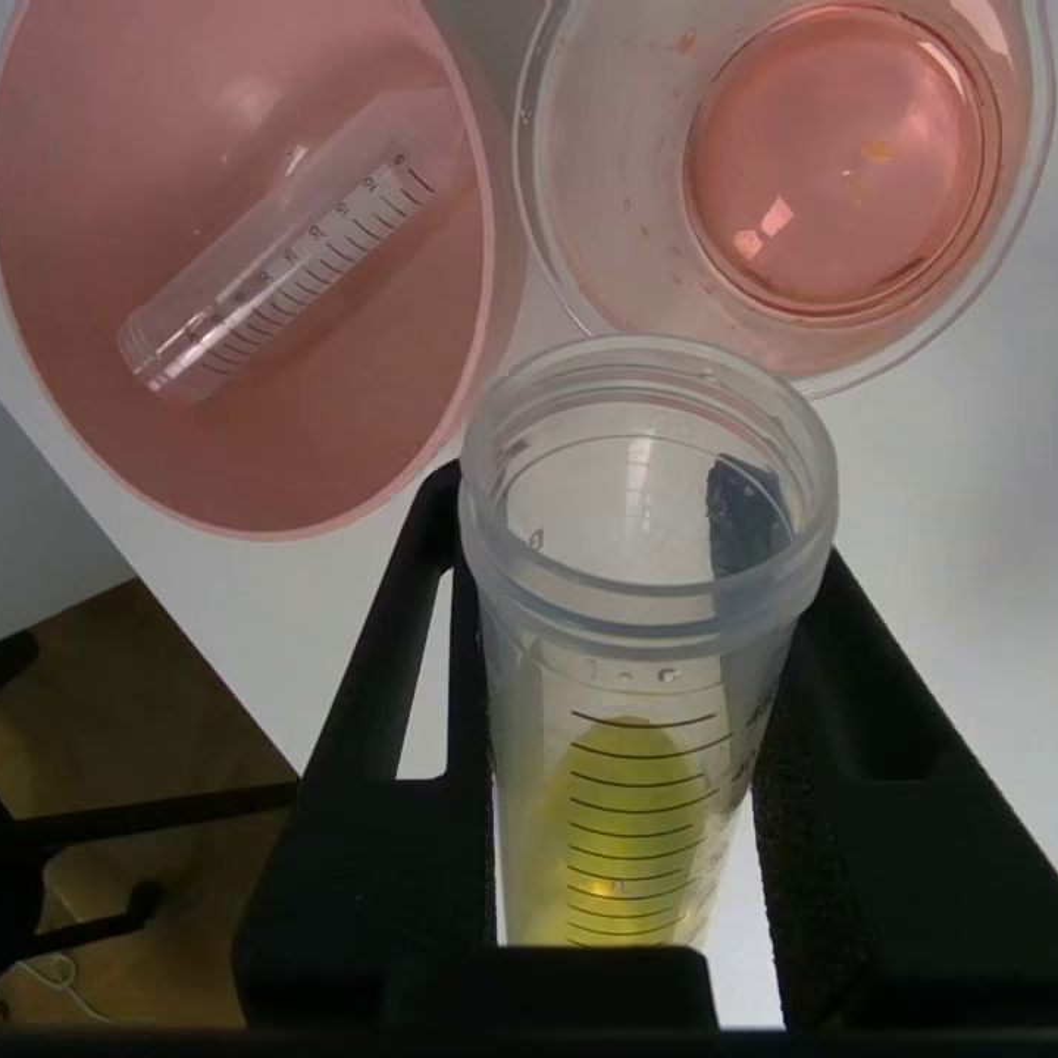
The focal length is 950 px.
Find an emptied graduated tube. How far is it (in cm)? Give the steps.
Position in the image: (284, 241)
Endpoints: (260, 200), (333, 284)
Size in pixels = √((333 - 260)² + (284 - 200)²) = 111 px
Actual size ≈ 2.9 cm
Distance = focal length · actual size / size in pixels = 950 · 2.9 / 111 = 24.8 cm
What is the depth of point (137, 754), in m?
1.74
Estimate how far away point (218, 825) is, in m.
1.61
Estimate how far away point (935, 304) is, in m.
0.24
